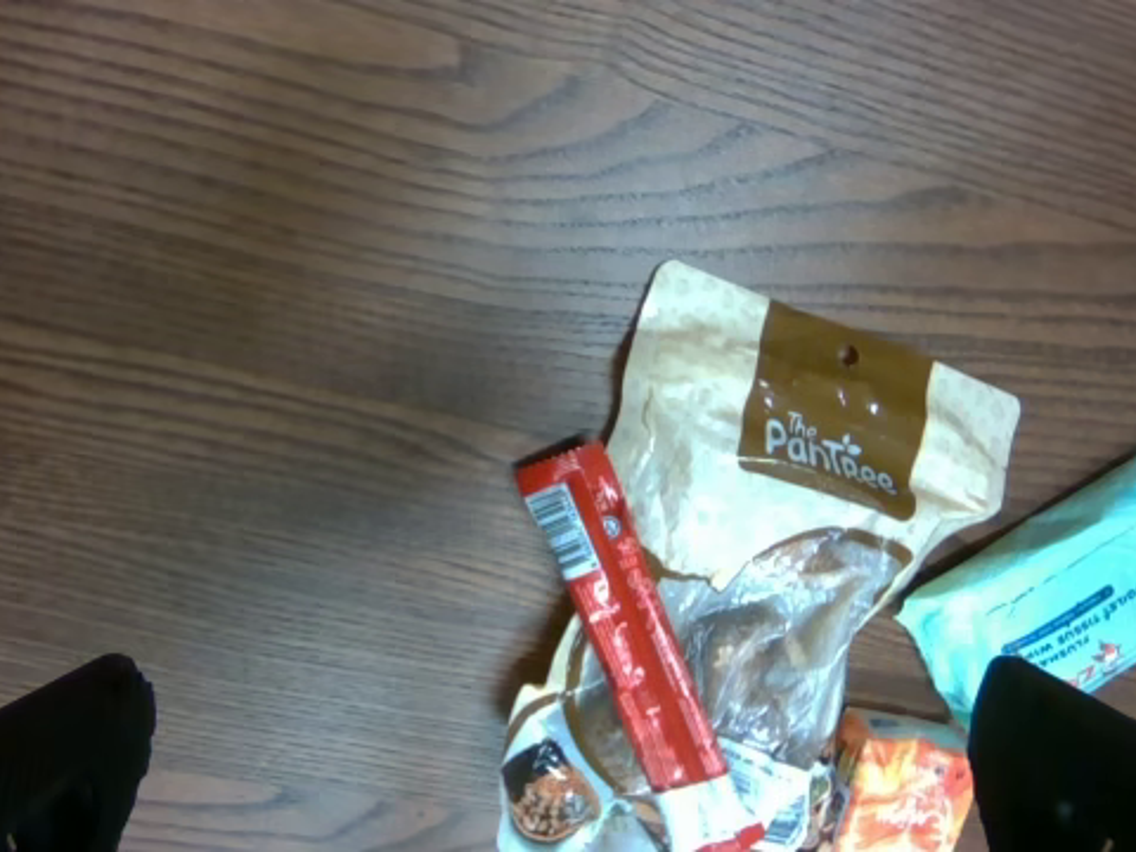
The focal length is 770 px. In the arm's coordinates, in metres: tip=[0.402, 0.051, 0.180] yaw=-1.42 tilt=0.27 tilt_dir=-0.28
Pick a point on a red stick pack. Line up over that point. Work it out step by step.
Red stick pack: at (571, 486)
Spot straight below the gripper: (488, 414)
Error right in the picture ≈ 0.028 m
Error up in the picture ≈ -0.022 m
Picture right, in the arm's axes = (cos(yaw), sin(yaw)) = (cos(-1.42), sin(-1.42)) = (0.150, -0.989)
Picture up, in the arm's axes = (-sin(yaw), cos(yaw)) = (0.989, 0.150)
Move = error right * picture right + error up * picture up = 0.028 * (0.150, -0.989) + (-0.022) * (0.989, 0.150) = (-0.018, -0.031) m
Target = tip + move = (0.402, 0.051) + (-0.018, -0.031) = (0.384, 0.020) m
Distance to move = sqrt((-0.018)^2 + (-0.031)^2) = 0.036 m
Lined up to begin with (within 0.02 m)? 0.036 >= 0.02, so no
